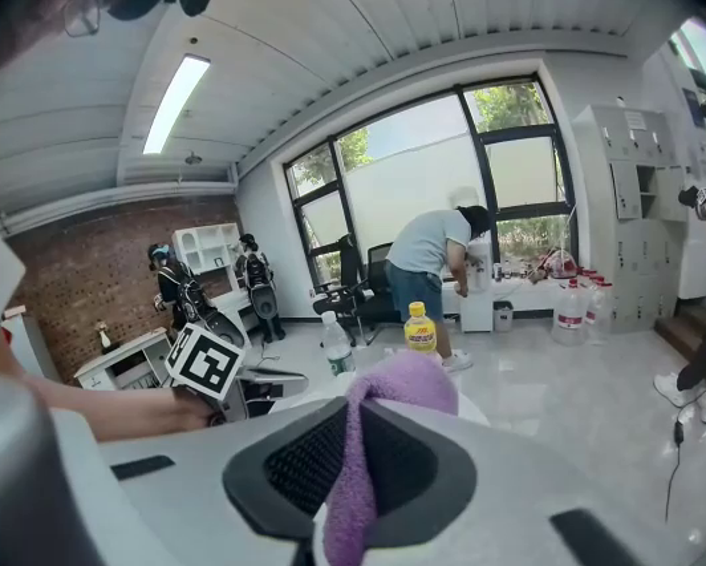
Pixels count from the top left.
(1) Report the depth value at the surface at 288,149. Give it in m.
Solution: 2.56 meters from the camera.
(2) How far into the scene is the surface at 365,298, counting from the camera (m)?
Solution: It's about 2.26 meters away.
(3) How much distance separates the camera from the surface at 414,160 (m)?
Solution: About 2.16 meters.
(4) Find the distance between the surface at 278,261 and the surface at 365,298. Give it in m.
Solution: Best guess: 1.76 meters.
